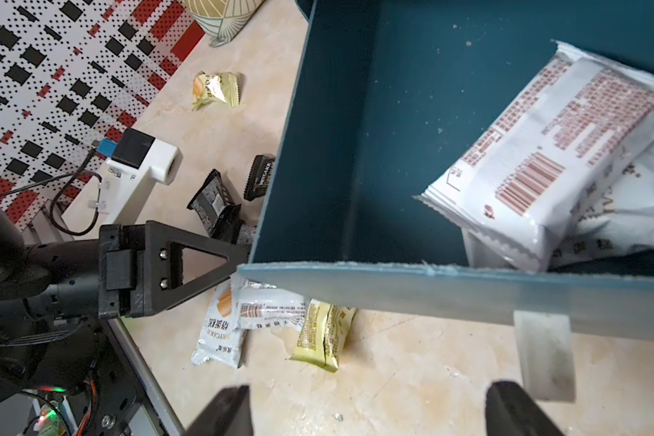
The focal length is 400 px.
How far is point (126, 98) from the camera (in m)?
0.666
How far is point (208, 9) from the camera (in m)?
0.570
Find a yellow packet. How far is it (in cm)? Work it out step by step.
Location: (326, 327)
Opposite edges: (302, 327), (344, 340)
Span in pixels = √((344 − 302)² + (340 − 327)²) = 44 px
True span ≈ 3.8 cm
Distance = focal length × true span ÷ span in pixels = 400 × 3.8 ÷ 44 = 34.5 cm
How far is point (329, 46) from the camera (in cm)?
18.3
